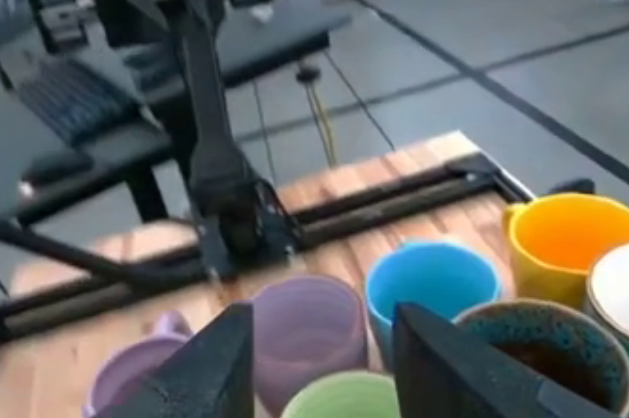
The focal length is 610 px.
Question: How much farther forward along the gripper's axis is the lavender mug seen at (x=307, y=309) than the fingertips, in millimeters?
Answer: 294

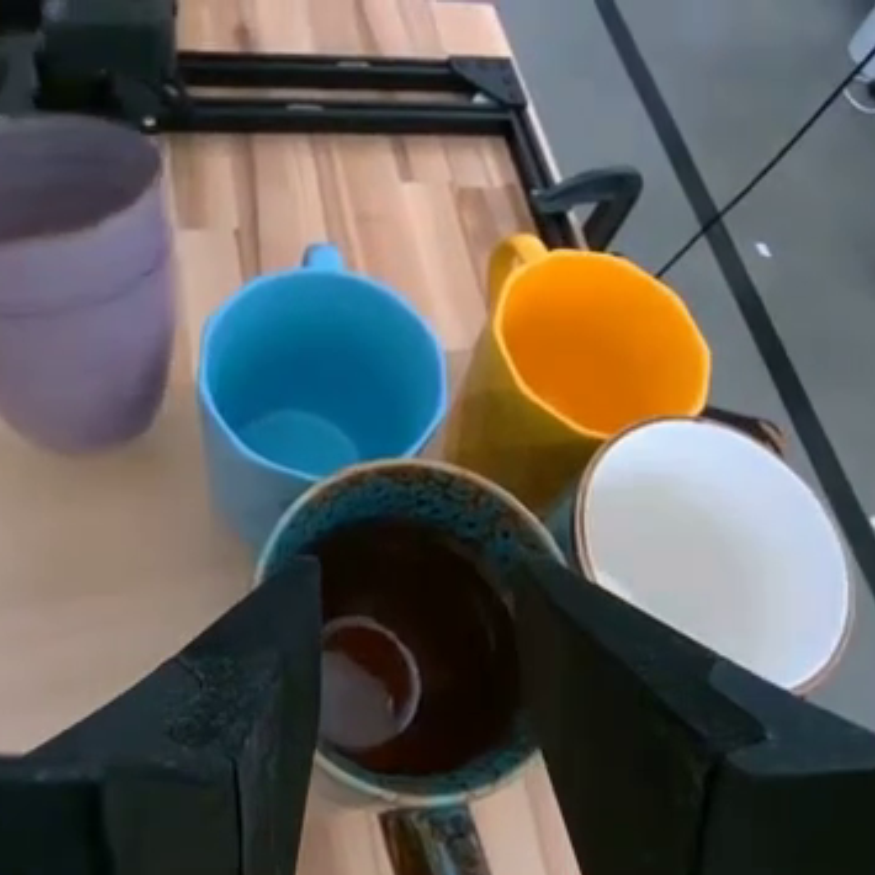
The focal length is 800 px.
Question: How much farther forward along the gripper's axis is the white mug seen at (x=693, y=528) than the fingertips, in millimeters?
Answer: 133

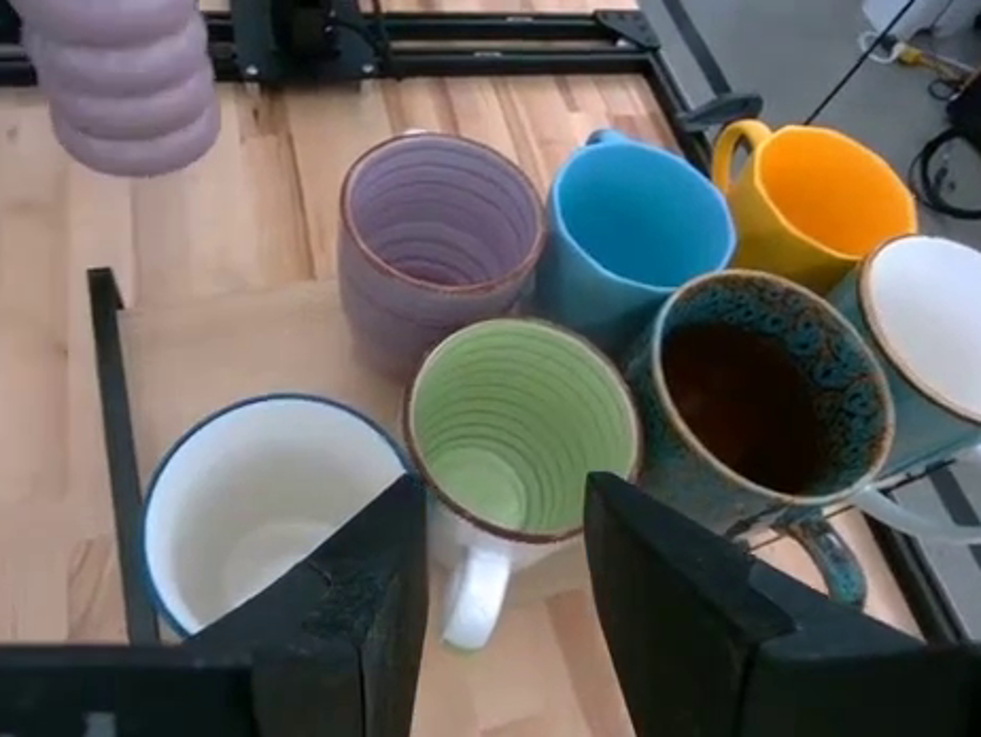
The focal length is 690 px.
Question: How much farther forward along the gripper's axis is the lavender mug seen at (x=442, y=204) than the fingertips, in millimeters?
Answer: 242

